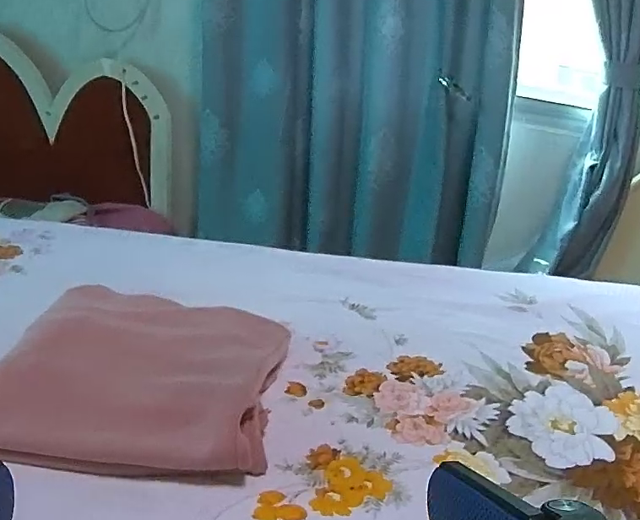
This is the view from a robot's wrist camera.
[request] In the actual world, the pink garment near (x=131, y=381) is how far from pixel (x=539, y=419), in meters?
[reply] About 0.402 m.
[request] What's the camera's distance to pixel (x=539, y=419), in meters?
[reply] About 0.586 m.
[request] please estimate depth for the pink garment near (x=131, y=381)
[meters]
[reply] About 0.571 m.
